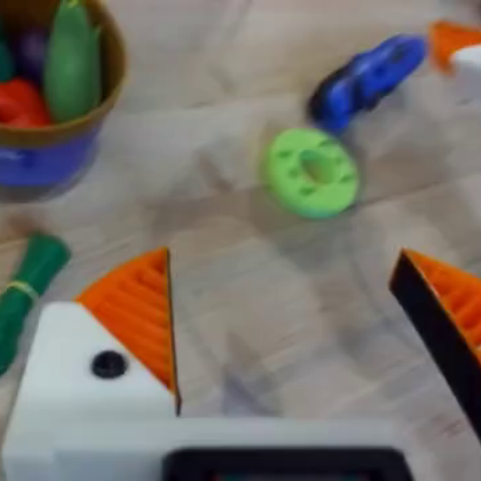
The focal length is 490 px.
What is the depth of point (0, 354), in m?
0.29
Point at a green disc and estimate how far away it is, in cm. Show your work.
Pixel: (309, 167)
Edges: (269, 152), (356, 196)
Size in pixels = sqrt((356 - 269)^2 + (196 - 152)^2) = 97 px
True size: about 9.0 cm
Depth = focal length * true size / size in pixels = 490 * 9.0 / 97 = 45.5 cm
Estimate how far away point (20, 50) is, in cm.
34.0
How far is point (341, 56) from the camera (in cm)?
57.0
